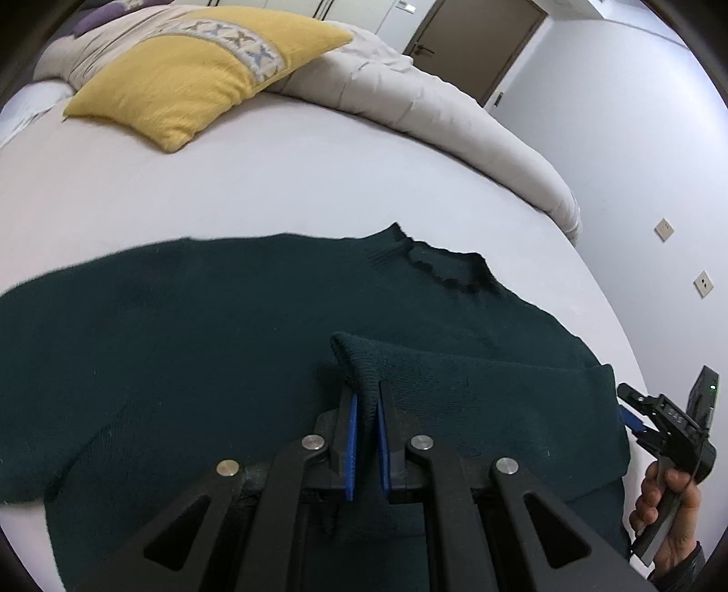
Tell me: the rolled beige duvet @ (x=437, y=114) or the dark green knitted sweater @ (x=182, y=328), which is nearer the camera? the dark green knitted sweater
Is it more than 34 centimeters from the camera to the point at (x=546, y=251)? Yes or no? yes
What's the depth of the point at (x=490, y=196) in this frame? 46.8 centimeters
is the point at (x=250, y=136) further away than 10 centimeters from cam
Yes or no? yes
